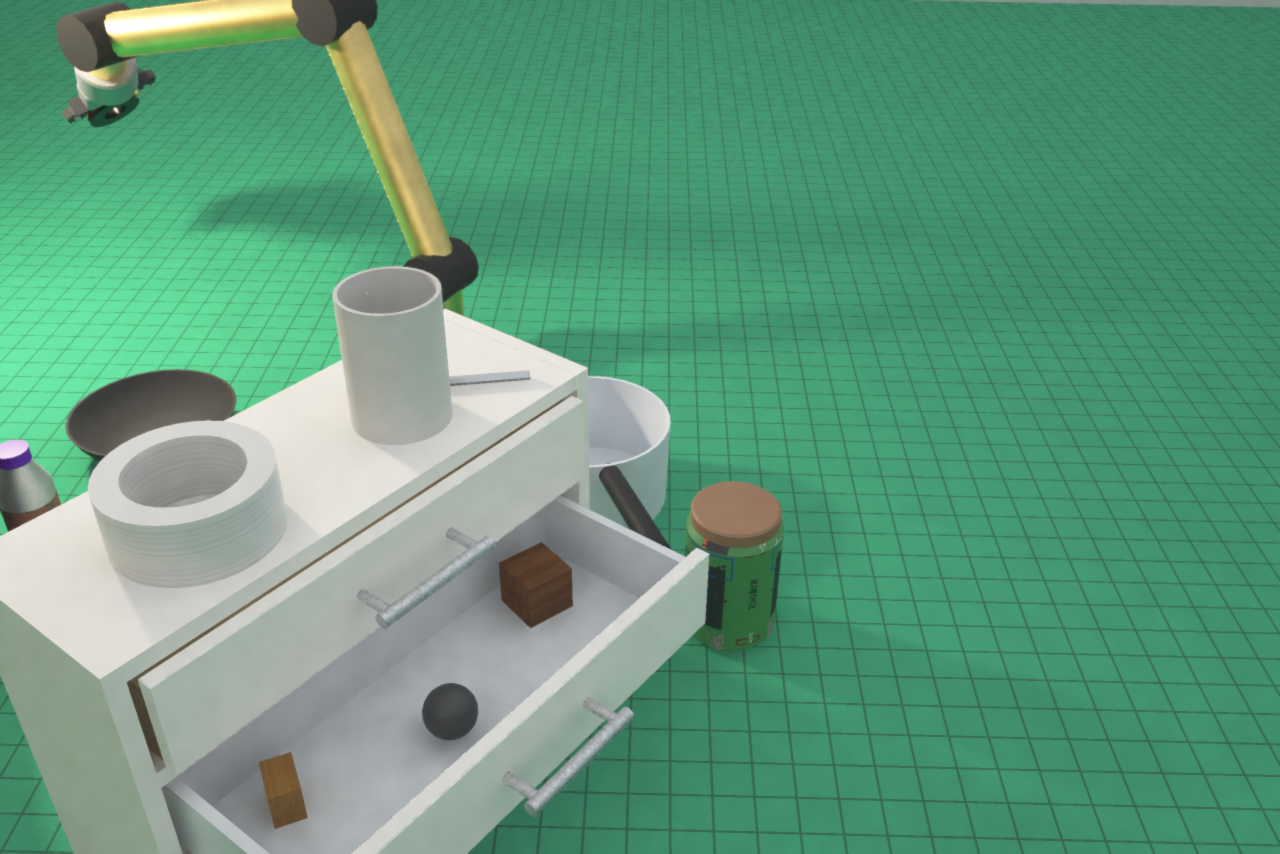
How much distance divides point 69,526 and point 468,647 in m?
0.30

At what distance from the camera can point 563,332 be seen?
1.55m

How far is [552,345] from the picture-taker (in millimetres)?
1522

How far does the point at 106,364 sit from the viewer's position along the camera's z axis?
1.47 m

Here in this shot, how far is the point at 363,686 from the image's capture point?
0.88 meters

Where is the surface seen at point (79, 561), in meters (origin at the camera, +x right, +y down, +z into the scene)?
(-0.347, 0.083, 0.723)

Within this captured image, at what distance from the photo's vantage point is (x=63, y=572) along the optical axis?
71.4 centimetres

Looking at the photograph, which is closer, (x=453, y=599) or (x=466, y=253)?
(x=453, y=599)

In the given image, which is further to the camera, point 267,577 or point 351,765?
point 351,765

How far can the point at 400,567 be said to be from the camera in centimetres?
80.2

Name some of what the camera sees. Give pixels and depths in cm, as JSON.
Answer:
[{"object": "ball", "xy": [450, 711], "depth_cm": 81.5}, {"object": "block", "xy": [536, 584], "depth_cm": 91.5}]

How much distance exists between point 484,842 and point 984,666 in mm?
470

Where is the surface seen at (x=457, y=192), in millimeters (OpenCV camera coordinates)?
(-303, -389, 1937)

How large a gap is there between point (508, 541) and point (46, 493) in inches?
18.46

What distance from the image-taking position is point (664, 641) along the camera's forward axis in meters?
0.89

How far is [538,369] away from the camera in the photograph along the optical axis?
0.92 metres

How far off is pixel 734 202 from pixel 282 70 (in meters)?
1.13

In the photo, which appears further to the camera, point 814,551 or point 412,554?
point 814,551
